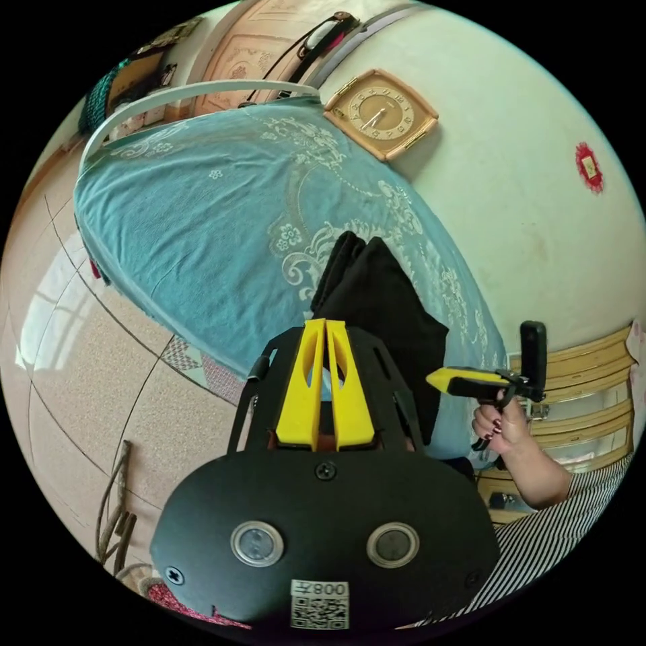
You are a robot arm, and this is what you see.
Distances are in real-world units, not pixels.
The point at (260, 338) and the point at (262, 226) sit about 7.0 inches from each other.
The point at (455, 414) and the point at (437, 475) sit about 26.4 inches from each other.
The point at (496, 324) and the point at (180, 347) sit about 79.1 inches from each other.
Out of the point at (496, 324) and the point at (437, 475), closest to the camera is the point at (437, 475).
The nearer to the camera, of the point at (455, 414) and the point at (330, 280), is the point at (330, 280).
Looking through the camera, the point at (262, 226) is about 10.4 inches away.
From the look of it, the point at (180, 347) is 24.4 inches from the camera.
